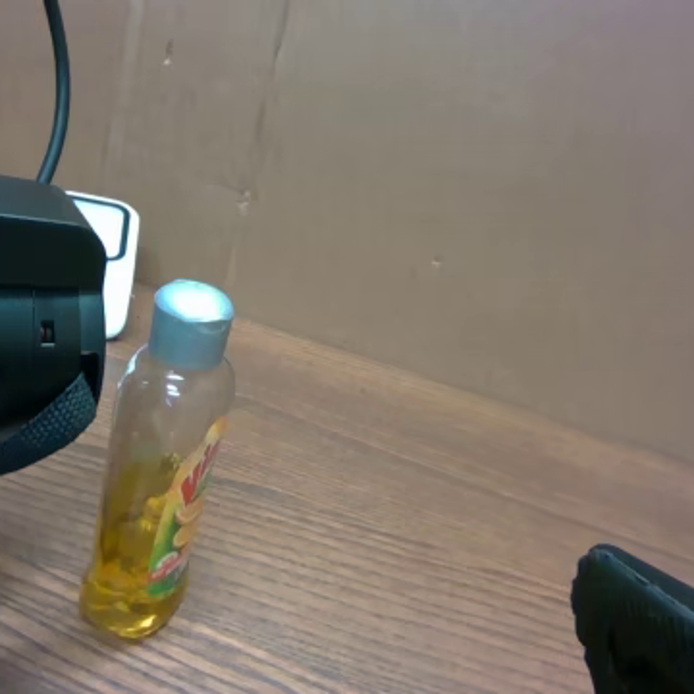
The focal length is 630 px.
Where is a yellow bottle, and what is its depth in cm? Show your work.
Location: (176, 386)
Opposite edges: (110, 447), (209, 471)
Size in the image = √((209 - 110)² + (471 - 447)²) = 102 px
Physical size ≈ 4.2 cm
Distance from the camera = focal length · physical size / size in the image = 630 · 4.2 / 102 = 25.9 cm
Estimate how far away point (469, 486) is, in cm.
47.5
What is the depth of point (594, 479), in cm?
53.5
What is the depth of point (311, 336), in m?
0.647
